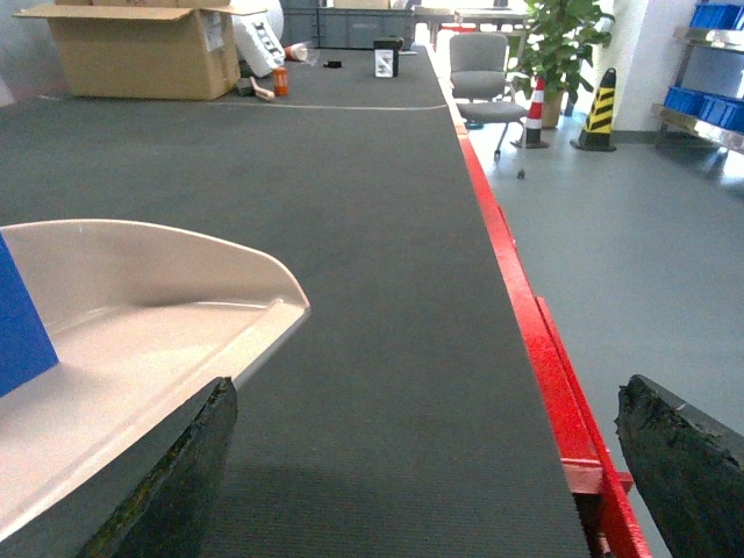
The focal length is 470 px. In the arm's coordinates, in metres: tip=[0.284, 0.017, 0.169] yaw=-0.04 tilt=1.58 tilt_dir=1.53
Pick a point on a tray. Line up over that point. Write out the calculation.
Tray: at (141, 302)
Where the gripper would land: below the picture
Offset right in the picture ~ -0.168 m
Offset up in the picture ~ 0.179 m
Picture right, in the arm's axes = (cos(yaw), sin(yaw)) = (cos(-0.04), sin(-0.04)) = (0.999, -0.040)
Picture up, in the arm's axes = (-sin(yaw), cos(yaw)) = (0.040, 0.999)
Move = offset right * picture right + offset up * picture up = -0.168 * (0.999, -0.040) + 0.179 * (0.040, 0.999) = (-0.161, 0.186) m
Goal = tip + move = (0.284, 0.017) + (-0.161, 0.186) = (0.123, 0.203) m
Distance to move = sqrt((-0.161)**2 + 0.186**2) = 0.246 m
Lined up already (within 0.02 m)? 0.246 >= 0.02, so no
